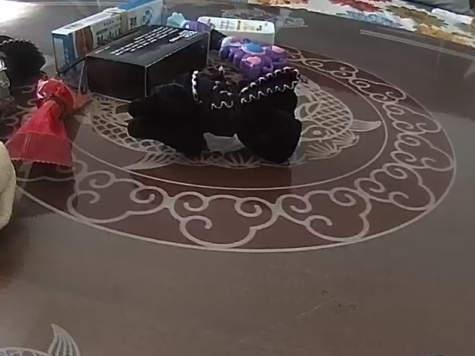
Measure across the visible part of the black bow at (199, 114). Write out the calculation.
True span ≈ 9.9 cm
Edge pixels: (130, 114), (294, 114)
Apparent span = 294 - 130 = 164 px
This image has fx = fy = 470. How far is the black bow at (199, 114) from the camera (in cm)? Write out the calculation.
Depth = focal length * true span / apparent span = 470 * 9.9 / 164 = 28.4 cm
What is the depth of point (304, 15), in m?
0.594
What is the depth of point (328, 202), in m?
0.261
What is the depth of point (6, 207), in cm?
22.2
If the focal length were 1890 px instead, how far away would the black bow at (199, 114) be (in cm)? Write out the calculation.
Depth = focal length * true span / apparent span = 1890 * 9.9 / 164 = 114.1 cm
